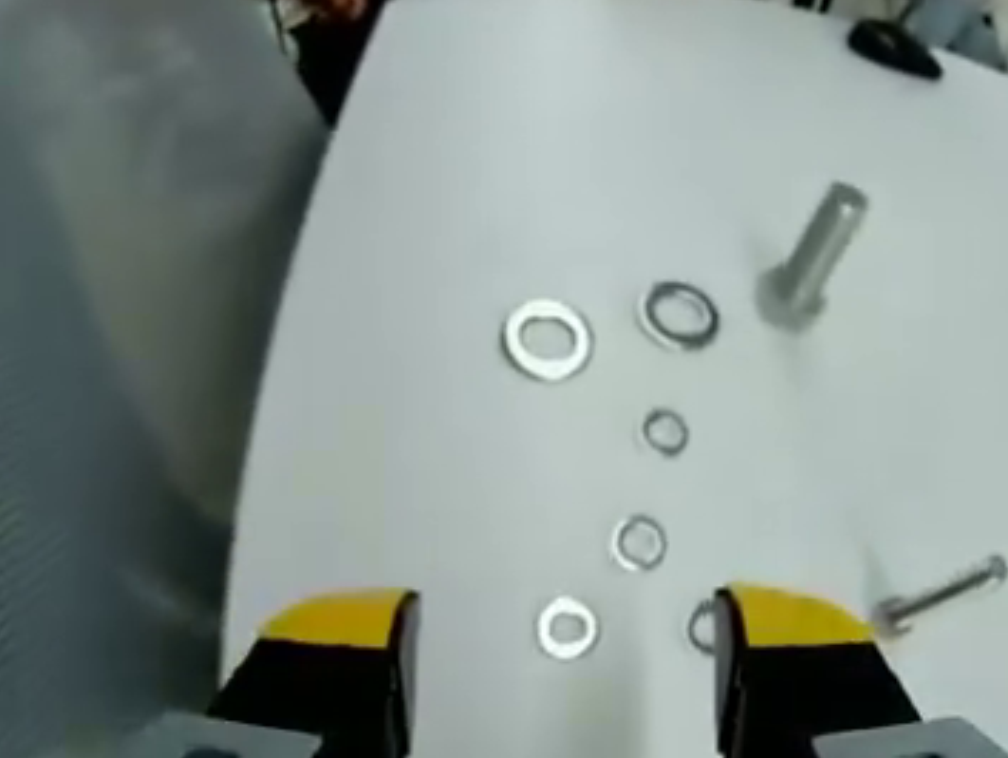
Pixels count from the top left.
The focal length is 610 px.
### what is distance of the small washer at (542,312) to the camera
Roughly 24.2 centimeters.

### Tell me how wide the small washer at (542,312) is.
Roughly 3.4 centimeters.

